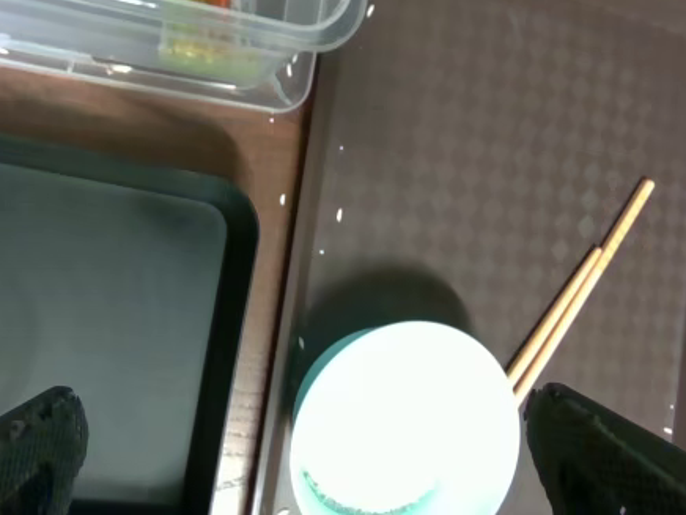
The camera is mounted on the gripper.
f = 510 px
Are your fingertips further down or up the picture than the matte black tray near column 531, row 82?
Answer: In the picture, the fingertips appear further down.
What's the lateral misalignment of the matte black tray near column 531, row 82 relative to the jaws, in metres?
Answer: Roughly 0.142 metres right.
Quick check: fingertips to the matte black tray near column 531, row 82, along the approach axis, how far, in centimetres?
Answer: Something like 25.6 centimetres.
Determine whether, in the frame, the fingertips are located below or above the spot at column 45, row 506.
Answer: The fingertips appear above the spot at column 45, row 506 in the frame.
